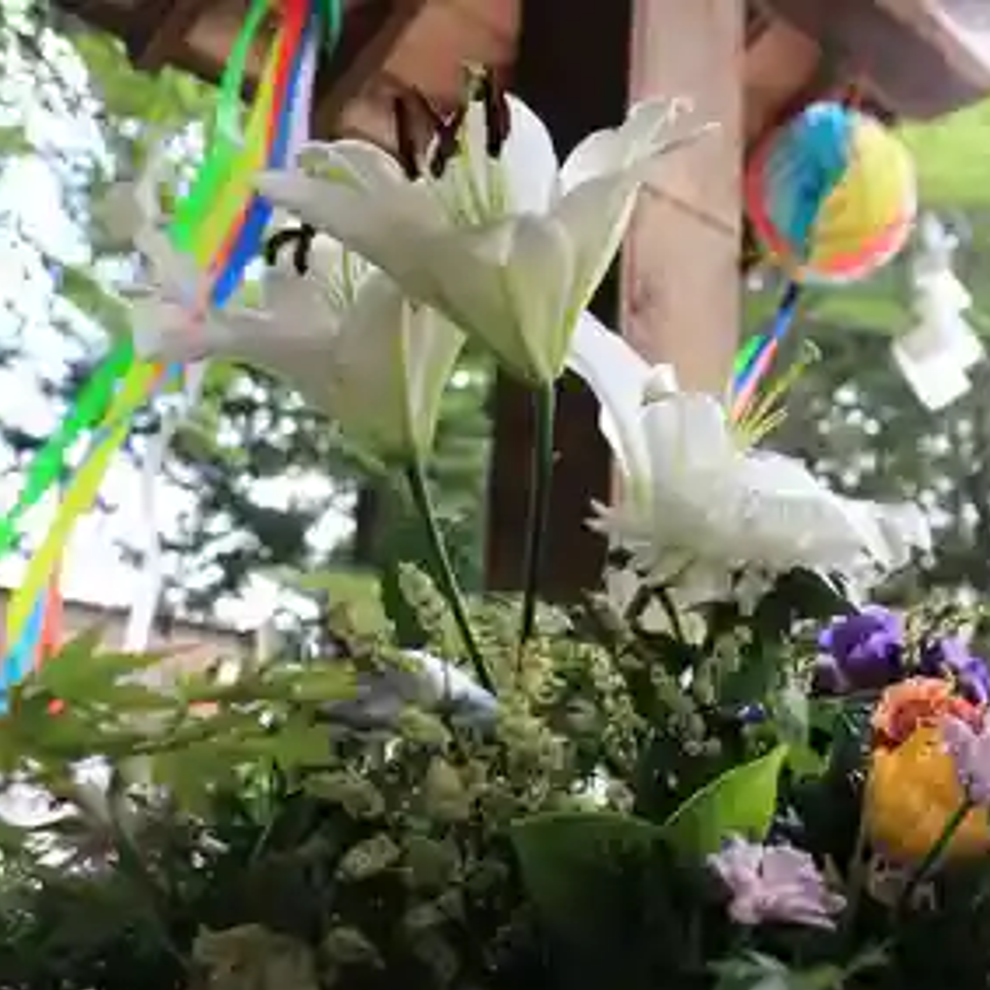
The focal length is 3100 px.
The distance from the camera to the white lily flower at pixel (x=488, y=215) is 1.23 meters.
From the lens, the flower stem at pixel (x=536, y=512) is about 1.27 meters away.
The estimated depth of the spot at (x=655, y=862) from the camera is 1.18 meters.
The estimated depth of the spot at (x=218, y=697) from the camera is 1.21 meters.
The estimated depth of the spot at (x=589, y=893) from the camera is 1.17 meters.
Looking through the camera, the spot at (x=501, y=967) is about 1.20 meters away.
